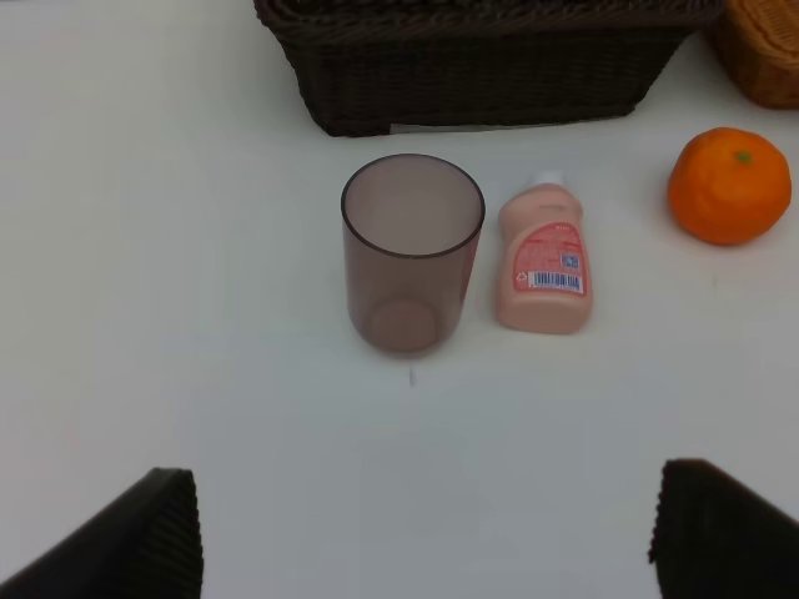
<question>Going left to right through the image, is the pink bottle at 544,293 the first of the pink bottle at 544,293 and the mauve cup you would count?</question>
<answer>no</answer>
<question>As the camera sees it, on which side, left or right, is the pink bottle at 544,293 free to be touched without a sideways swipe also catching the mauve cup?</question>
<answer>right</answer>
